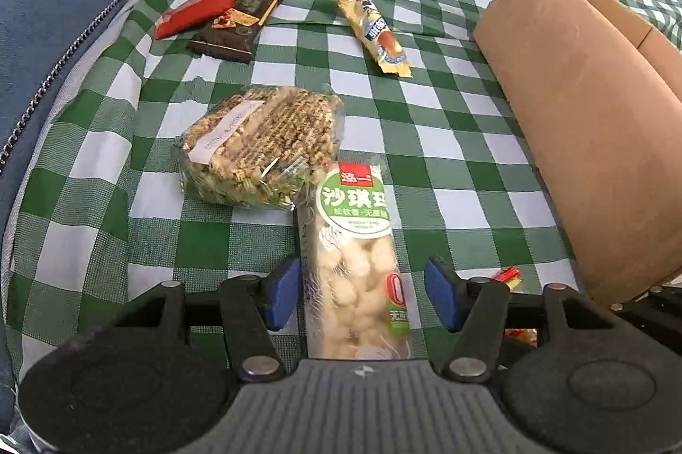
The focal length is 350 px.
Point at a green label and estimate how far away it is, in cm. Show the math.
Pixel: (356, 202)
Edge pixels: (319, 210), (385, 197)
Span in pixels = √((385 - 319)² + (210 - 197)²) = 67 px
True span ≈ 3.2 cm
Depth = focal length × true span / span in pixels = 350 × 3.2 / 67 = 16.7 cm
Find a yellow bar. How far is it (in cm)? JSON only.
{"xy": [376, 32], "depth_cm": 29.8}
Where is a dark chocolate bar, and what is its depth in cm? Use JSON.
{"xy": [228, 20], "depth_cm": 26.0}
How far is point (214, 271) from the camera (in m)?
0.16
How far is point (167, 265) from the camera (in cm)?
15.0
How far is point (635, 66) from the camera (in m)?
0.17
